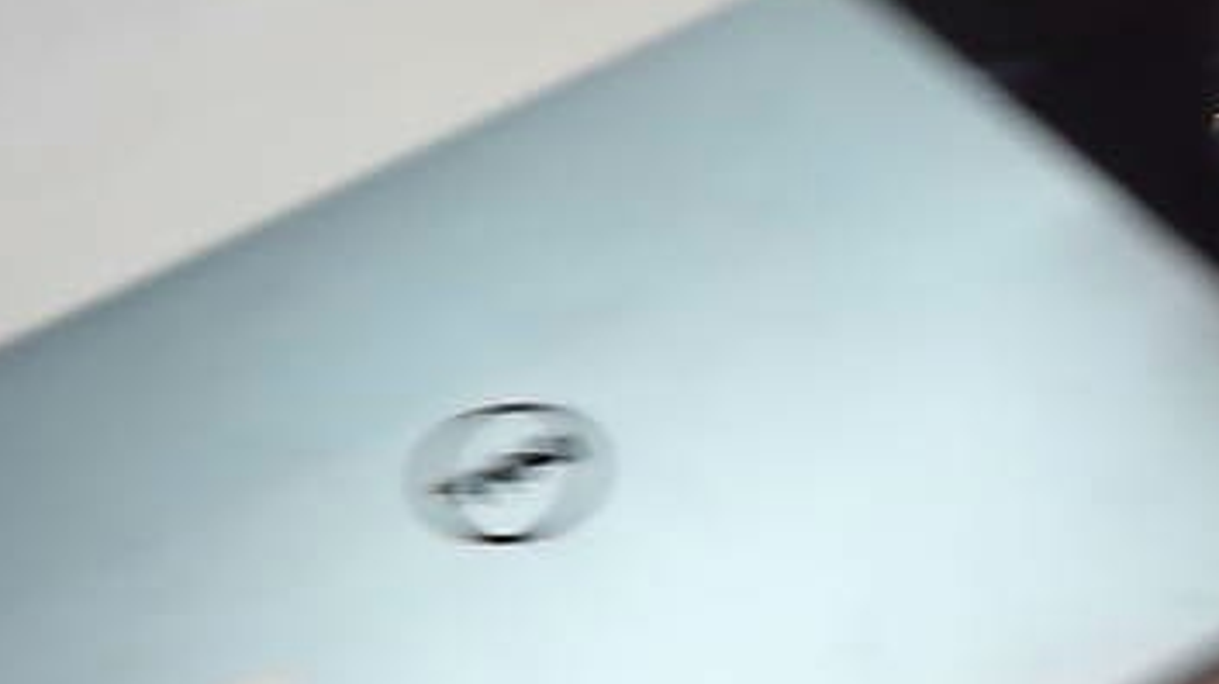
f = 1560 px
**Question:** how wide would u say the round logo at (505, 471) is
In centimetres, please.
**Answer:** Somewhere near 4.8 cm.

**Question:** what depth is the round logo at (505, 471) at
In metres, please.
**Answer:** It's about 0.363 m away.

